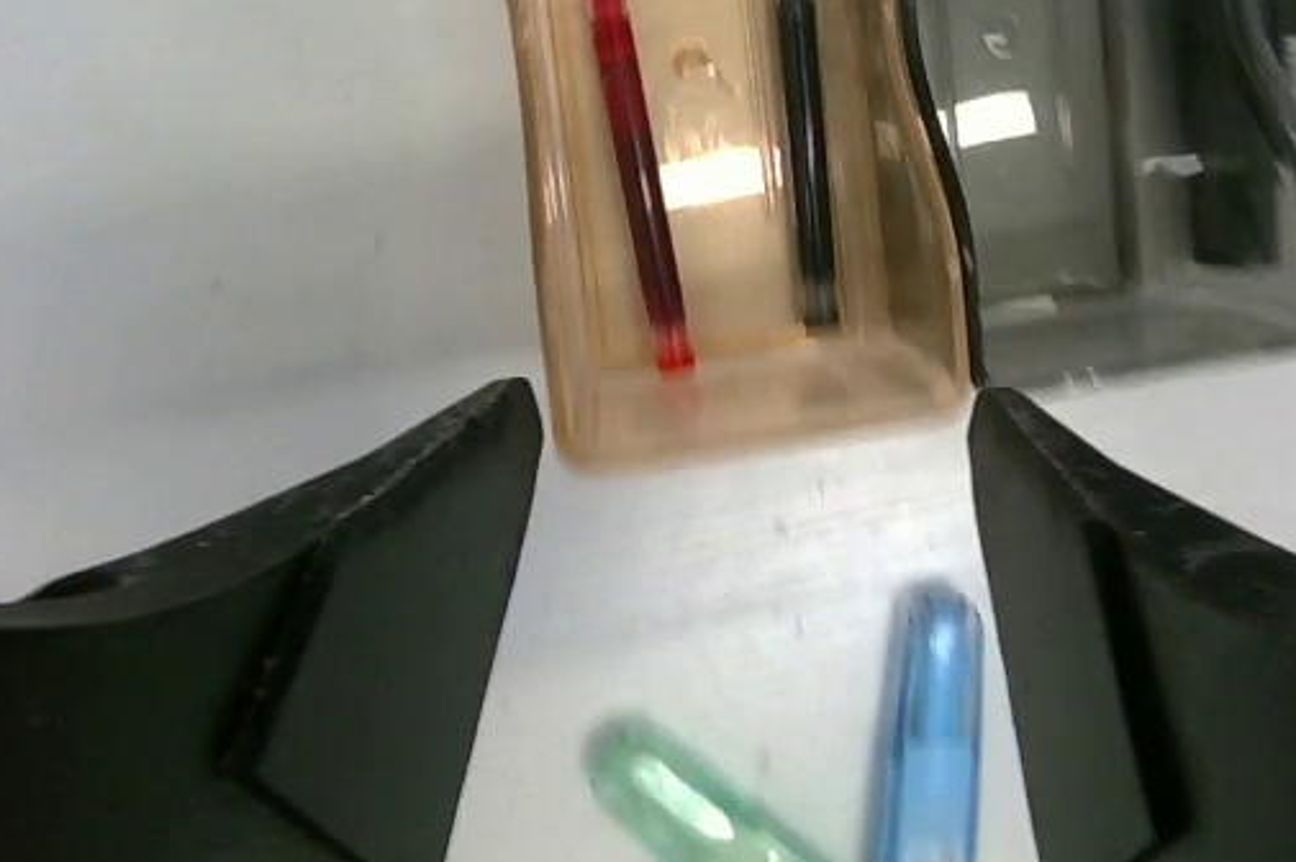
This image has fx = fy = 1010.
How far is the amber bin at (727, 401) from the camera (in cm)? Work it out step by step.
True size ≈ 7.9 cm
Opposite edges: (519, 71), (900, 37)
Size in pixels = √((900 - 519)² + (71 - 37)²) = 383 px
Depth = focal length · true size / size in pixels = 1010 · 7.9 / 383 = 20.8 cm
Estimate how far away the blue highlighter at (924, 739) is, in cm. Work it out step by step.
True size ≈ 2.8 cm
Opposite edges: (876, 737), (981, 742)
Size in pixels = √((981 - 876)² + (742 - 737)²) = 105 px
Depth = focal length · true size / size in pixels = 1010 · 2.8 / 105 = 26.9 cm
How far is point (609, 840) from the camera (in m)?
0.260
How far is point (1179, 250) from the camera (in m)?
0.270
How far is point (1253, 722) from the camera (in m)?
0.058
